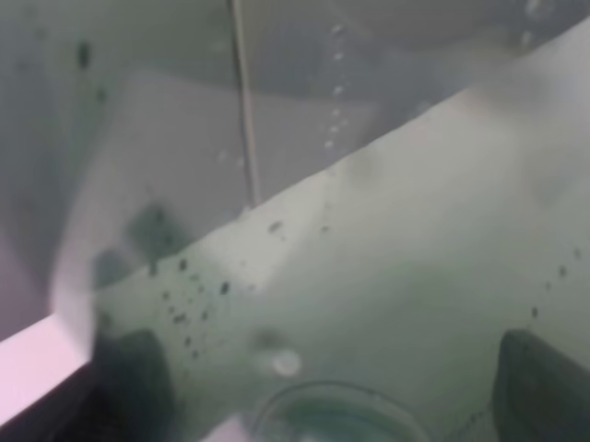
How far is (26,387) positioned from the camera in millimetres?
170

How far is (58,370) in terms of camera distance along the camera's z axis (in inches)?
6.89

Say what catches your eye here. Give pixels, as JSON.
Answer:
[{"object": "bottle", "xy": [339, 416]}]
